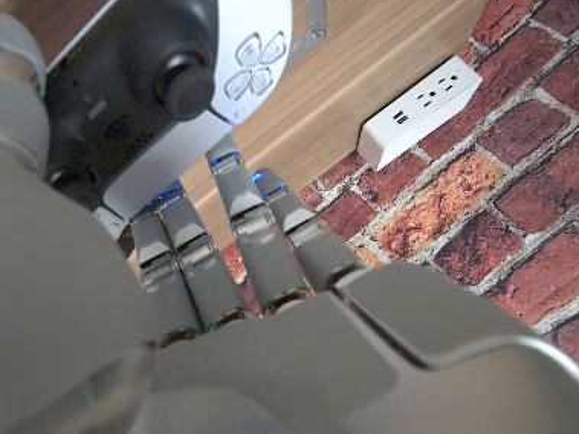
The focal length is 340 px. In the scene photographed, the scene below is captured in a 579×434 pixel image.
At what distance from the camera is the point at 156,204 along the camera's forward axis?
0.13 meters

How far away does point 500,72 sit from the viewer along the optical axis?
55.1cm

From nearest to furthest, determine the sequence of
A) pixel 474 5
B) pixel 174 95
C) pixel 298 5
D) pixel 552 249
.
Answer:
1. pixel 174 95
2. pixel 298 5
3. pixel 474 5
4. pixel 552 249

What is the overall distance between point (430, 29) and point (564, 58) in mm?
237

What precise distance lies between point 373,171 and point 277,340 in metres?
0.51

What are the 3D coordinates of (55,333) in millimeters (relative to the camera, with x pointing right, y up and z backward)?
(-32, -15, -40)

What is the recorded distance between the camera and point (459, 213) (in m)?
0.52

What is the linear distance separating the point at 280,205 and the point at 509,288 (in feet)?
1.50

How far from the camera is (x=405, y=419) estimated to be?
0.06 metres

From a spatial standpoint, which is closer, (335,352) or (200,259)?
(335,352)

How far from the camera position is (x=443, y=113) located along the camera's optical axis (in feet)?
1.68

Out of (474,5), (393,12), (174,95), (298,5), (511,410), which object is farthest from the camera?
(474,5)

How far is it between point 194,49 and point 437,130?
518 millimetres

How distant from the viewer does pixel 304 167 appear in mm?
479

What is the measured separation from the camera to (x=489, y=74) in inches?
21.79

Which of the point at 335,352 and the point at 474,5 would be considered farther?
the point at 474,5

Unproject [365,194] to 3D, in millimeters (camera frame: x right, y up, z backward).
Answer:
(104, 28, -546)

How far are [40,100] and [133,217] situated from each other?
59 mm

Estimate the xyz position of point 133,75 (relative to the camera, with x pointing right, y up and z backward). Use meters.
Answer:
(-0.045, 0.038, -0.093)

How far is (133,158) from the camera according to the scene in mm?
112

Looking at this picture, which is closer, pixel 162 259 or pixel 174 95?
pixel 174 95

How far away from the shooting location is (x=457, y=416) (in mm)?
57

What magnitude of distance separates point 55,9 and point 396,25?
0.30 meters
